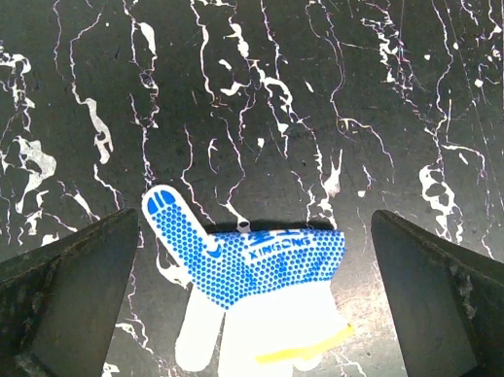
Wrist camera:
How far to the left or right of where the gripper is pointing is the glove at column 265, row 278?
0.7 cm right

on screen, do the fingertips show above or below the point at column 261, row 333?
above

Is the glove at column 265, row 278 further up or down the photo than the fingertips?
down

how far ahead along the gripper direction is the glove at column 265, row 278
3.7 cm

